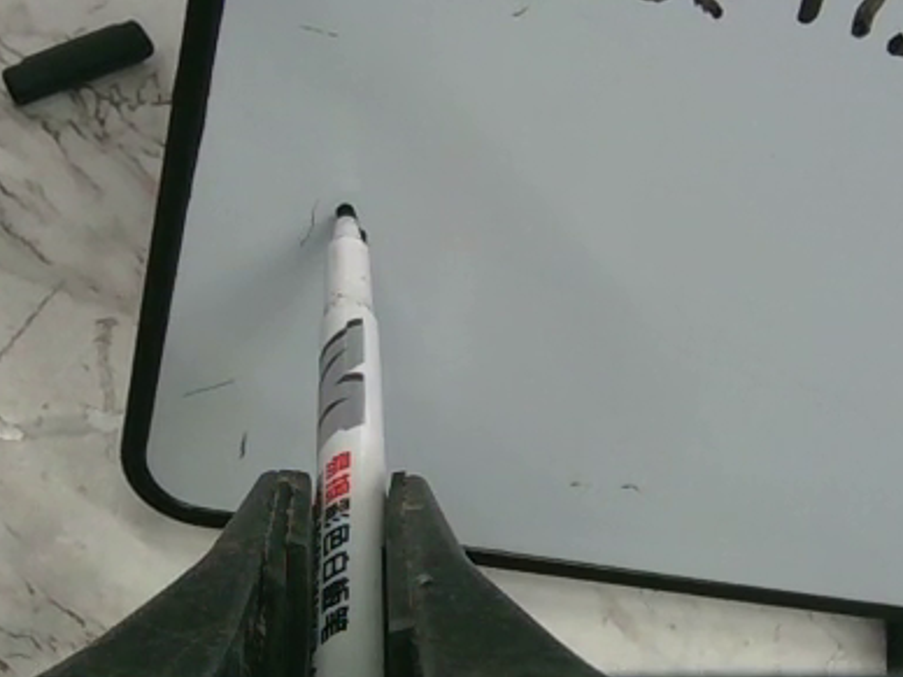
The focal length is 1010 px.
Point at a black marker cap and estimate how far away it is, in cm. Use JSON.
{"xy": [105, 50], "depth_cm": 28.6}
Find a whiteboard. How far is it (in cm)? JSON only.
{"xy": [873, 315], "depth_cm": 21.9}
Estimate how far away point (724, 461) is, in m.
0.243
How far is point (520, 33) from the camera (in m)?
0.179
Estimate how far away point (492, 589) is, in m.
0.098
